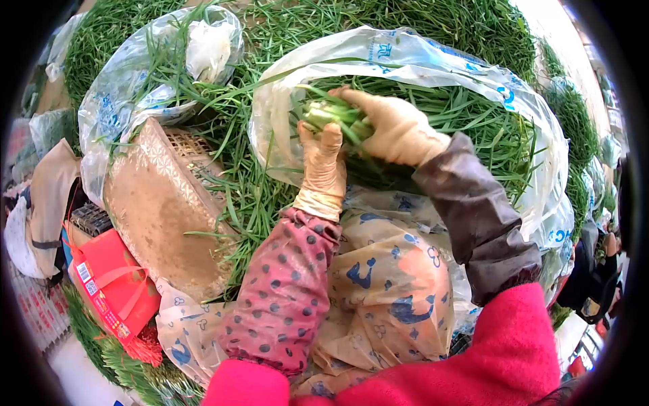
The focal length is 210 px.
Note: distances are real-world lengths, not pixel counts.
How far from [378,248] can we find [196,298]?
0.46m

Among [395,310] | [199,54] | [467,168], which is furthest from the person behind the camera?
[199,54]

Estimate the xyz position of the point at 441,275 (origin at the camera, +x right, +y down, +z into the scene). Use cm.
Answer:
(14.1, 8.1, 19.8)

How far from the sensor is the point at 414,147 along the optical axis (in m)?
0.21

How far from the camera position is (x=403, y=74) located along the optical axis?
257 mm

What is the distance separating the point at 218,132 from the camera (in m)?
0.55

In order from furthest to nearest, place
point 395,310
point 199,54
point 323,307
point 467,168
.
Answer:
point 199,54 → point 323,307 → point 395,310 → point 467,168

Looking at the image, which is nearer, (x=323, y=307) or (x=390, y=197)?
(x=323, y=307)

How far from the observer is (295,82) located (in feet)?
0.82

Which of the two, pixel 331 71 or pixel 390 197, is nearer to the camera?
pixel 331 71

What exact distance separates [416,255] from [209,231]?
0.36 meters

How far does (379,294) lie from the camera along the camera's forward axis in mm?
220

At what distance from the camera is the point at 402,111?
0.709 ft

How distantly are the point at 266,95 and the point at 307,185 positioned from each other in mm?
168

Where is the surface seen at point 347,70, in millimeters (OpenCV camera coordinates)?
(42, -197, 257)

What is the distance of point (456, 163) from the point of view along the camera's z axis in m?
0.19

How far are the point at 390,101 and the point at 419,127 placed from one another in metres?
0.05

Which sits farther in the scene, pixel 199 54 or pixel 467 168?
pixel 199 54

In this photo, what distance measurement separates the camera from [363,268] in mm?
263

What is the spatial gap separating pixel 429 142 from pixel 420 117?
0.04 m

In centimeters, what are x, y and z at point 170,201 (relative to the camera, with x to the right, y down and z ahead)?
(-30.8, -0.9, 35.0)

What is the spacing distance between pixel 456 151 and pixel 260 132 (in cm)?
27.4

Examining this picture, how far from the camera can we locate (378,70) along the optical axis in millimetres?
279
